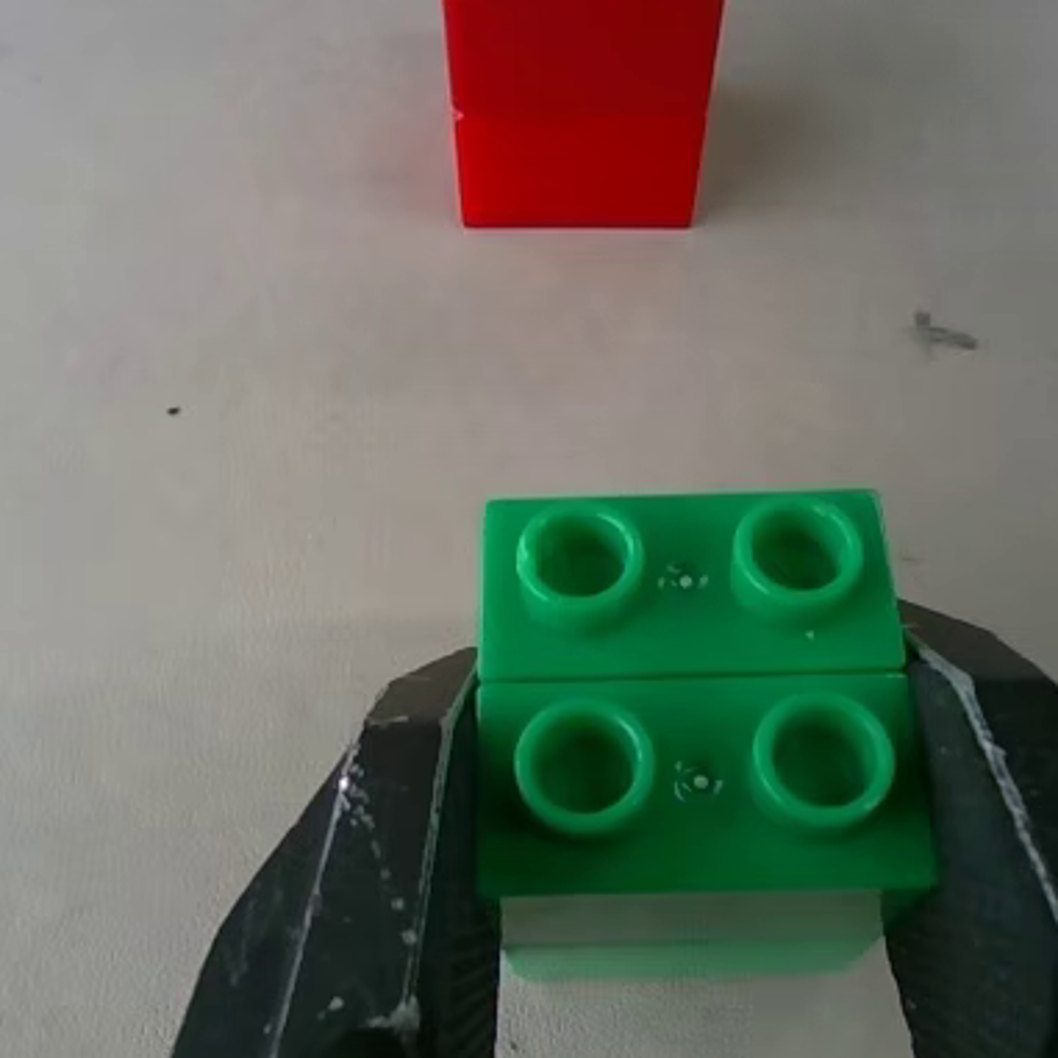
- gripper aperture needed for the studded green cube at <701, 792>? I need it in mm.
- About 32 mm.
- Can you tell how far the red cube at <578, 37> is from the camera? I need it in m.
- Close to 0.122 m.
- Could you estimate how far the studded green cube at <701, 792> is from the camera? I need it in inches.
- Maybe 3.2 in.
